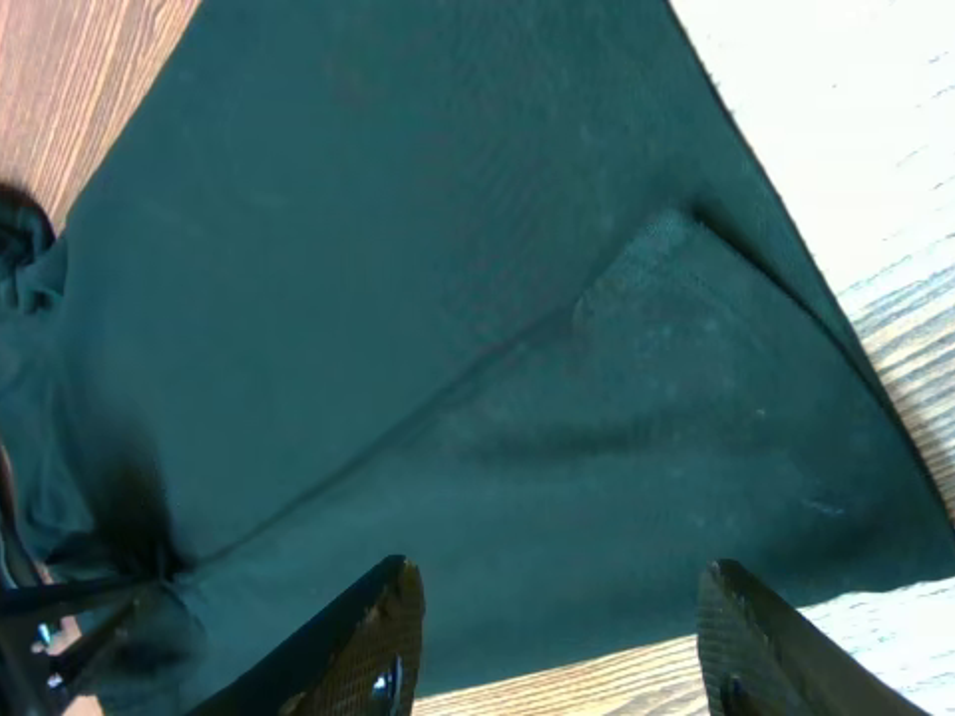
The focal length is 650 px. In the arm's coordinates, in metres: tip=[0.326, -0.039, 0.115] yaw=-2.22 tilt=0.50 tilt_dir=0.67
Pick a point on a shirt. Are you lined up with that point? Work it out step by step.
Shirt: pixel (442, 317)
Where the gripper would land: (749, 362)
Error right in the image ≈ -0.121 m
Error up in the image ≈ -0.001 m
Image right, in the arm's axes = (cos(yaw), sin(yaw)) = (cos(-2.22), sin(-2.22)) = (-0.605, -0.797)
Image up, in the arm's axes = (-sin(yaw), cos(yaw)) = (0.797, -0.605)
Move = error right × image right + error up × image up = -0.121 × (-0.605, -0.797) + (-0.001) × (0.797, -0.605) = (0.072, 0.097) m
New position = tip + move = (0.326, -0.039) + (0.072, 0.097) = (0.398, 0.058) m
Length of the move = √(0.072² + 0.097²) = 0.121 m
Lined up (within 0.02 m)? 0.121 ≥ 0.02, so no
